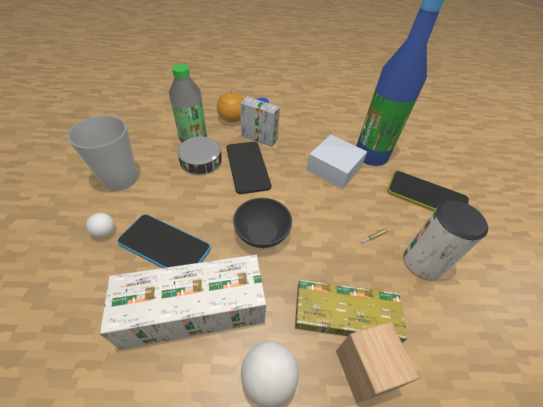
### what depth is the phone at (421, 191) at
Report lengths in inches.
It's 22.9 in away.

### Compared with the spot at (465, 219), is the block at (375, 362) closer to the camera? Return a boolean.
True

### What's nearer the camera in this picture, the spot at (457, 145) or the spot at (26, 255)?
The closer one is the spot at (26, 255).

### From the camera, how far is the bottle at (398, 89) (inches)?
Estimated at 19.9 in.

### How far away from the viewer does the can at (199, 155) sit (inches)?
The camera is 22.7 in from the can at (199, 155).

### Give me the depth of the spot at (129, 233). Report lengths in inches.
Close to 19.1 in.

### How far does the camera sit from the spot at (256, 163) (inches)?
Its depth is about 24.0 in.

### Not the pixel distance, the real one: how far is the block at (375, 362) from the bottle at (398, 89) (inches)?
About 16.7 in apart.

